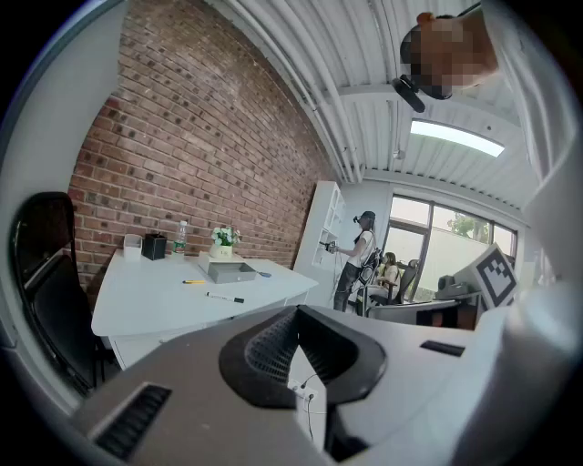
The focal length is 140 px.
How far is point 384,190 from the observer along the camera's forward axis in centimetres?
252.5

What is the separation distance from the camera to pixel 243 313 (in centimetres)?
44.0

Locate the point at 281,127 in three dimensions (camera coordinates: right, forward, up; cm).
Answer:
(-12.0, 114.0, 107.6)

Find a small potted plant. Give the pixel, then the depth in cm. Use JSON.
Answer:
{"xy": [221, 240], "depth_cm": 71.8}

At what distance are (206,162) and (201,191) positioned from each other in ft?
0.632

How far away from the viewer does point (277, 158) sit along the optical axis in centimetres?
122.6

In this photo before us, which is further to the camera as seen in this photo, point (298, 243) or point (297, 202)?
point (298, 243)

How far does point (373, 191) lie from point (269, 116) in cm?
253.6

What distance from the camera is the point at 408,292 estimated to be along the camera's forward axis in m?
2.196

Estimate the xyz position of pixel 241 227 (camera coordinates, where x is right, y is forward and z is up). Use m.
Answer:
(-0.432, 1.109, 0.080)

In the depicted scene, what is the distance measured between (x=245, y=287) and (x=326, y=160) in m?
2.249

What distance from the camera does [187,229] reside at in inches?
29.43

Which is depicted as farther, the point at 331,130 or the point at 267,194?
the point at 331,130

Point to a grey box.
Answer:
[227, 271]

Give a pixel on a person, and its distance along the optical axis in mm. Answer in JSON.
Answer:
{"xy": [355, 256], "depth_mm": 1436}

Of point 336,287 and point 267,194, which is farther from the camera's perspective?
point 336,287

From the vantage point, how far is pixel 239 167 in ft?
3.086

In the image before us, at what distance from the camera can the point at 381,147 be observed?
1910 mm

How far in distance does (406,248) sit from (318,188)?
7.594 feet

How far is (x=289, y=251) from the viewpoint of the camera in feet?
5.952
